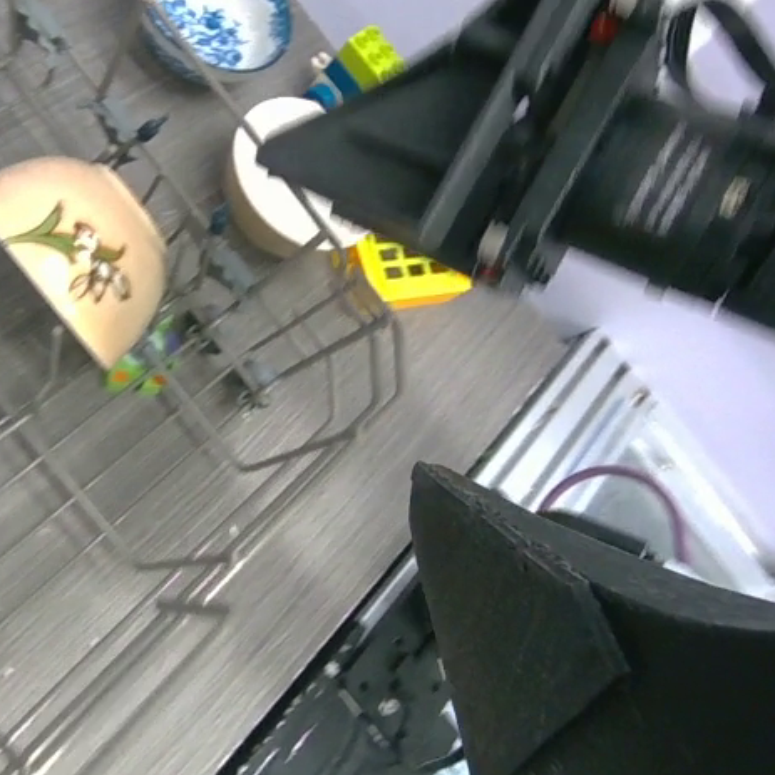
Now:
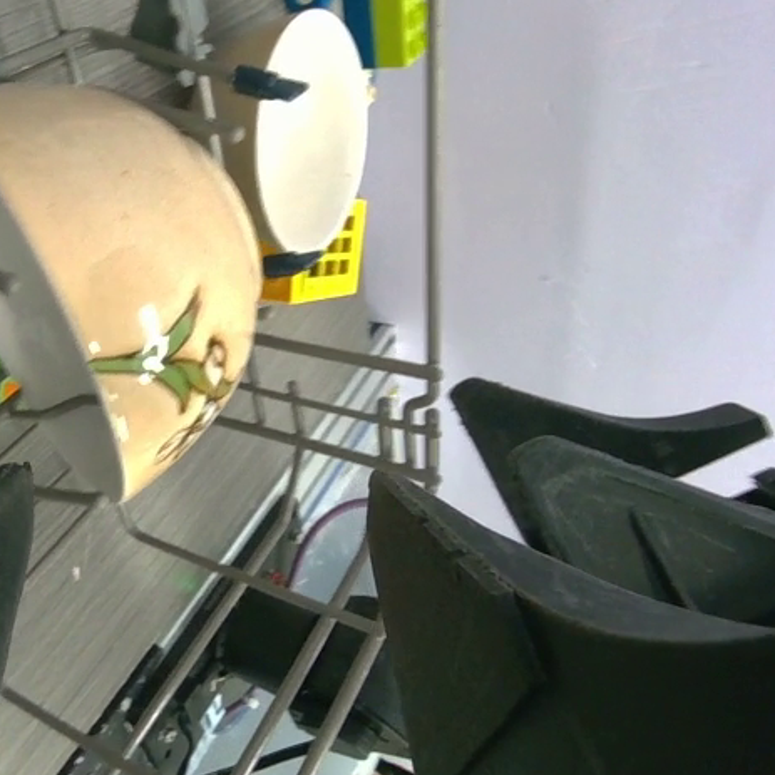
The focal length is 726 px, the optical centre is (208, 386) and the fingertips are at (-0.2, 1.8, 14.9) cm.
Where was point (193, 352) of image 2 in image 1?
[65, 230]
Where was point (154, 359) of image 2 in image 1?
[38, 234]
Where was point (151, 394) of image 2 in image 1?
[42, 252]
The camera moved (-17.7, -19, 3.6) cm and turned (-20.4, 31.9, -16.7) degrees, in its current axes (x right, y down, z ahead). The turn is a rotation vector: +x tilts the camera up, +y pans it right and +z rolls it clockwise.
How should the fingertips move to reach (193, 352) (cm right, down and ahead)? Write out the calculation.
Same point in image 1: (65, 230)
Lens distortion: small
Without the rotation = (65, 230) rotated by (20.4, -31.9, 16.7) degrees = (-419, -344)
Disparity in y = -344 − 352 = -696 px
Pixels from centre = -344 − 386 = -730 px
Depth = (focal length × move down − pixels from centre × move ahead) / disparity = (726 × (-19) − (-730) × 3.6) / (-696) = (-13794 − (-2628)) / (-696) = -11166 / (-696) = 16.0 cm
Right of the camera = (x − centre x) × depth / focal length = (193 − 208) × 16.0 / 726 = -0.3 cm
Down from the camera = (y − centre y) × depth / focal length = (352 − 386) × 16.0 / 726 = -0.7 cm
Offset = (right, down, depth) − fingertips = (-0.3, -0.7, 16.0) − (-0.2, 1.8, 14.9) = (-0.1, -2.5, 1.1) cm
Would closing now pinch that exact spot? no
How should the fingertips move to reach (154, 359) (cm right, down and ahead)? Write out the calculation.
Same point in image 1: (38, 234)
Lens distortion: small
Without the rotation = (38, 234) rotated by (20.4, -31.9, 16.7) degrees = (-477, -369)
Disparity in y = -369 − 359 = -728 px
Pixels from centre = -369 − 386 = -755 px
Depth = (focal length × move down − pixels from centre × move ahead) / disparity = (726 × (-19) − (-755) × 3.6) / (-728) = (-13794 − (-2718)) / (-728) = -11076 / (-728) = 15.2 cm
Right of the camera = (x − centre x) × depth / focal length = (154 − 208) × 15.2 / 726 = -1.1 cm
Down from the camera = (y − centre y) × depth / focal length = (359 − 386) × 15.2 / 726 = -0.6 cm
Offset = (right, down, depth) − fingertips = (-1.1, -0.6, 15.2) − (-0.2, 1.8, 14.9) = (-0.9, -2.4, 0.3) cm
Would closing now pinch that exact spot? no
